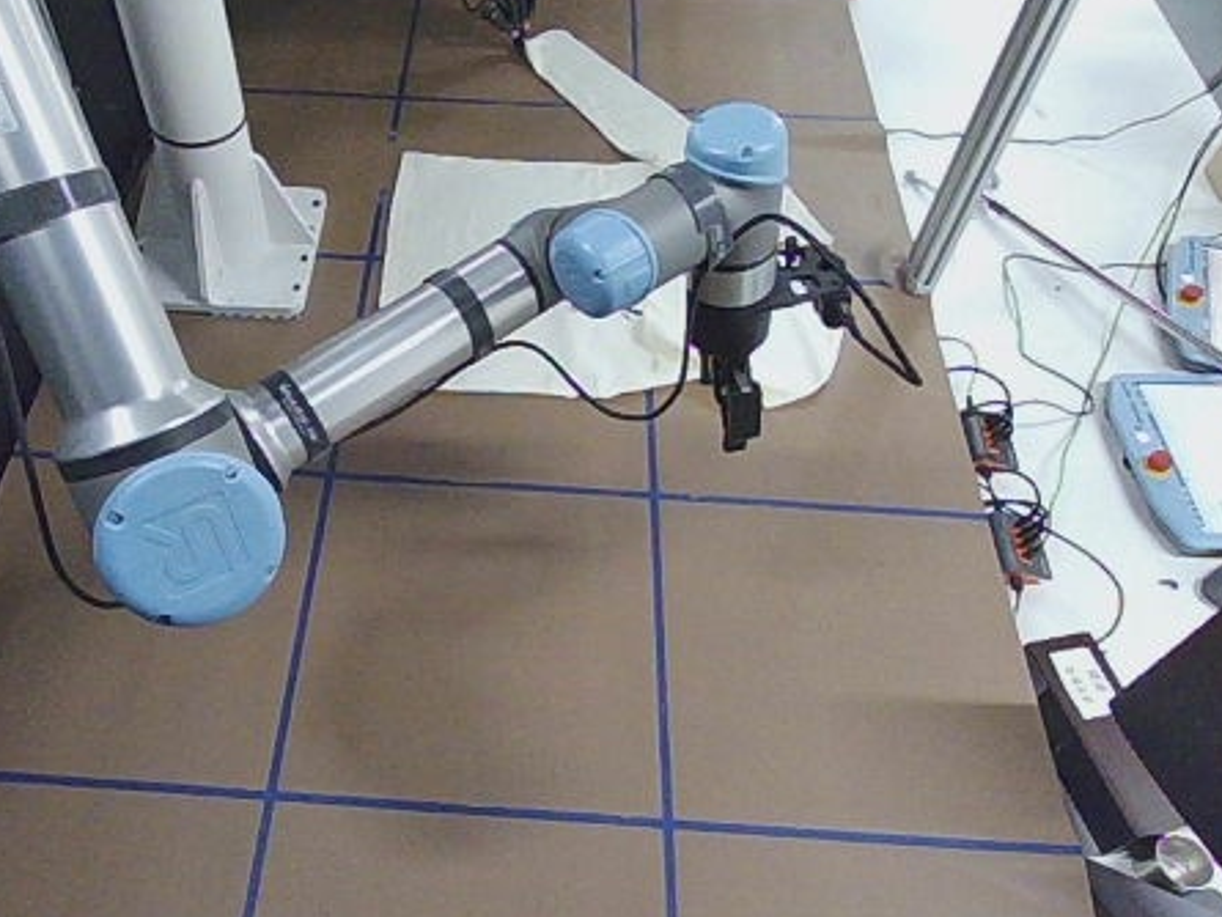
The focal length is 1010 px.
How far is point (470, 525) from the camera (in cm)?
121.4
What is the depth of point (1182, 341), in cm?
148.9
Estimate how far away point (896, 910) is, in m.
0.96
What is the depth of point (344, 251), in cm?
149.0
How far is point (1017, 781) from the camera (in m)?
1.03
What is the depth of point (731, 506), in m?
1.23
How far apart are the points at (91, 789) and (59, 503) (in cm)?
37.0
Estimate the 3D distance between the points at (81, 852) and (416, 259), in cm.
89.9
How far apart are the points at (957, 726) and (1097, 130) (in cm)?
136.9
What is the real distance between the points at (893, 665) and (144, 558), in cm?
83.7
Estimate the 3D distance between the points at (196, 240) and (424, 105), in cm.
53.0
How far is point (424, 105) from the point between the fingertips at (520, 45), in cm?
22.8
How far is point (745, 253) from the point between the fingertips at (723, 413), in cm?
23.3
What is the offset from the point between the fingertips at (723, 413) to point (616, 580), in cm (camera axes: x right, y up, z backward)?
-8.3, -17.7, -15.9
